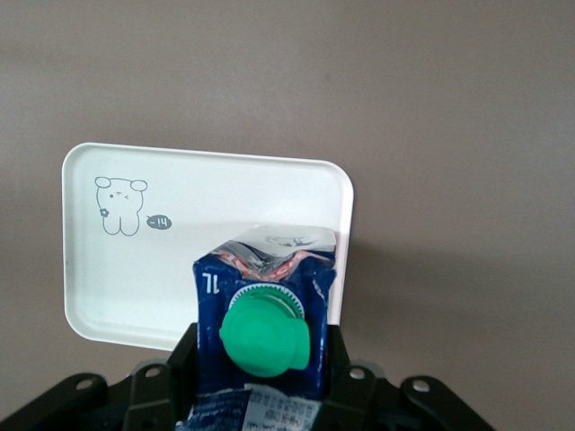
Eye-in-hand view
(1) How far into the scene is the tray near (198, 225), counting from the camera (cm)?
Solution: 37.3 cm
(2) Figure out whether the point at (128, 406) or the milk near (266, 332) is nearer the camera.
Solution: the point at (128, 406)
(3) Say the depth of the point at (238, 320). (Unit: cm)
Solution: 12.3 cm
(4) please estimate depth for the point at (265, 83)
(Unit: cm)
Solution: 34.7 cm
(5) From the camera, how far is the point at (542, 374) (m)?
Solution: 0.361 m
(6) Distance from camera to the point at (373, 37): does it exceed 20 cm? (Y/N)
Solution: Y
